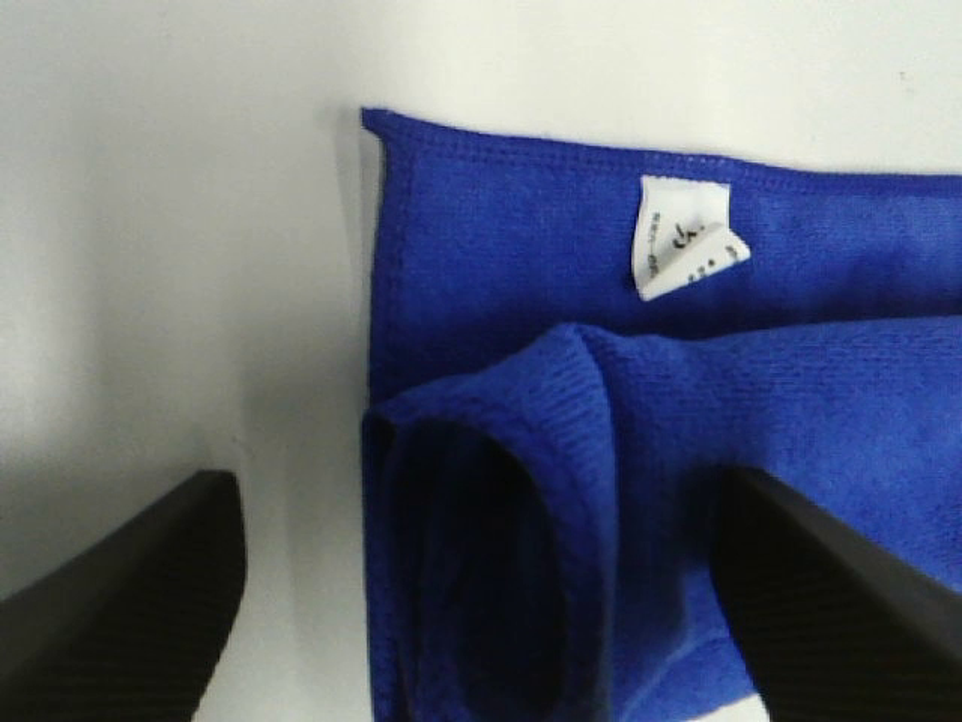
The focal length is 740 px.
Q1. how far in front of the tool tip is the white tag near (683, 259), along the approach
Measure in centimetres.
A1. 2.8 centimetres

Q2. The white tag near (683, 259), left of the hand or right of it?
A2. right

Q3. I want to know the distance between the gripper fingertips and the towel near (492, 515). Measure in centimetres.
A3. 0.9 centimetres

